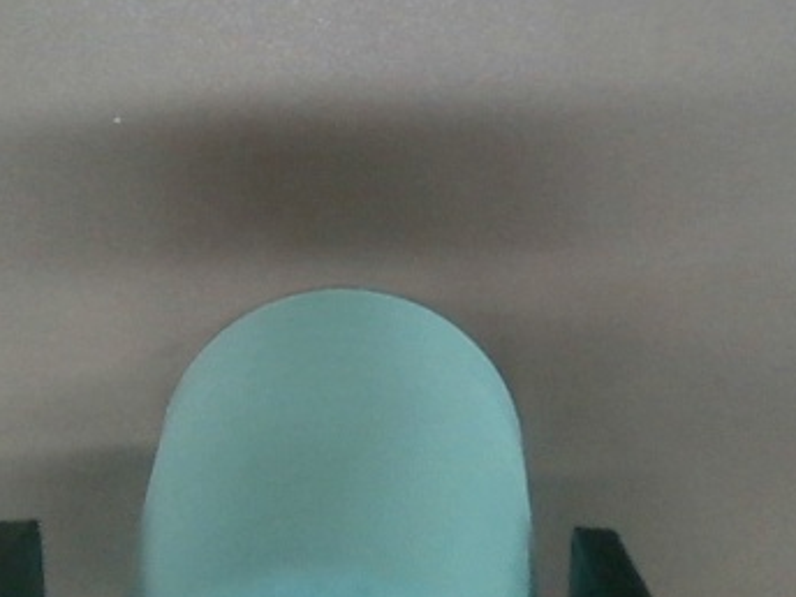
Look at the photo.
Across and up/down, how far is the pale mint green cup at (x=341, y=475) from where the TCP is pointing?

0.2 in right, 1.2 in up

